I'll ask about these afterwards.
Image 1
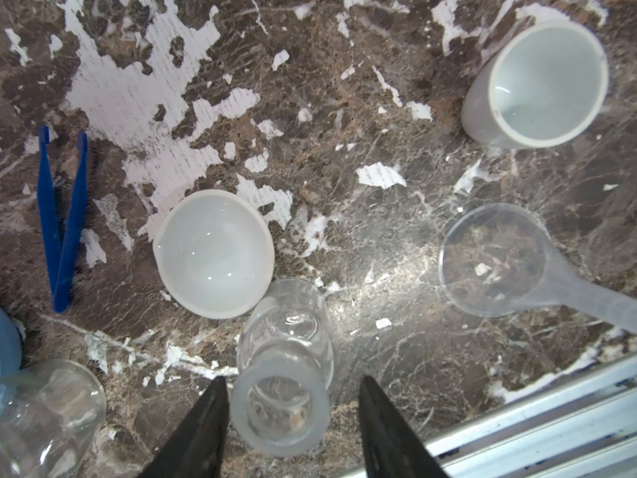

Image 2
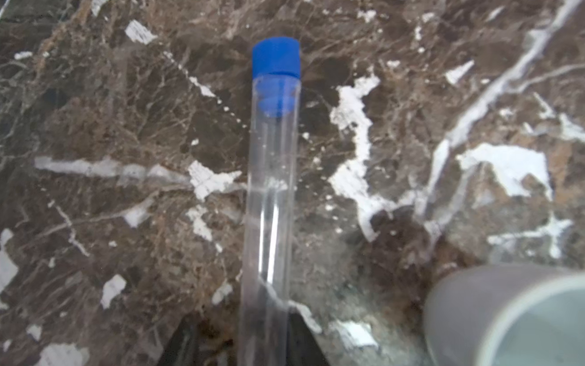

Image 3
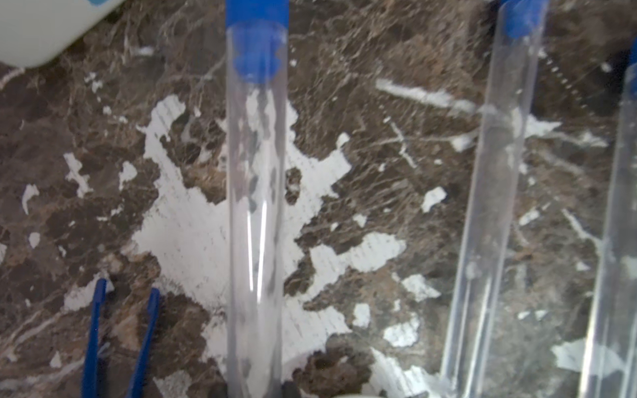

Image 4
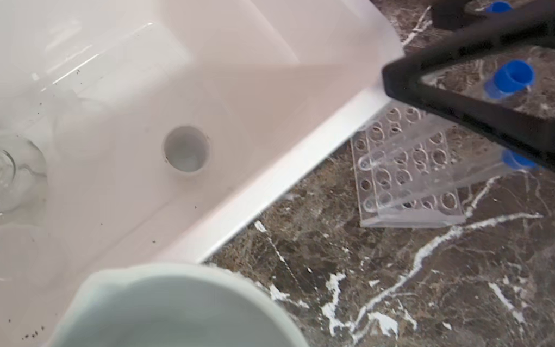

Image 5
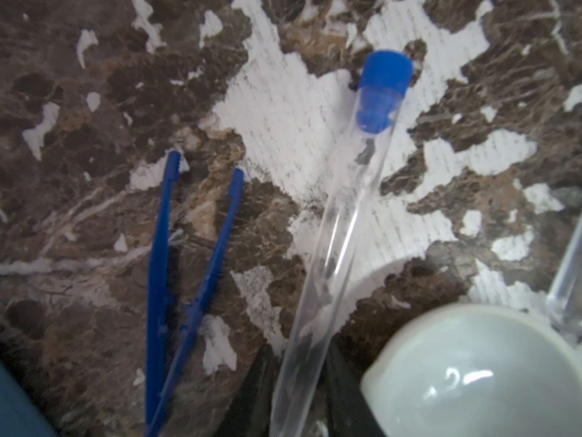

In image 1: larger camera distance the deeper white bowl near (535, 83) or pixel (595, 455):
pixel (595, 455)
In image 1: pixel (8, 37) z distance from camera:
5.5 inches
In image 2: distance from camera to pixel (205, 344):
3.9 inches
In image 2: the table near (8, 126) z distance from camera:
3.6 inches
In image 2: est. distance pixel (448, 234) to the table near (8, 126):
6.2 inches
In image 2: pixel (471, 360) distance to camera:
2.8 inches
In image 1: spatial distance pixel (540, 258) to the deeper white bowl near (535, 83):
3.5 inches
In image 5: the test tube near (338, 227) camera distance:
3.6 inches
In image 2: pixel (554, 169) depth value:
4.4 inches
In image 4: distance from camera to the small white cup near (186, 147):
13.6 inches
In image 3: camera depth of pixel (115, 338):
5.2 inches
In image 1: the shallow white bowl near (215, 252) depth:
5.8 inches
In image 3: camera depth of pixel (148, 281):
5.3 inches
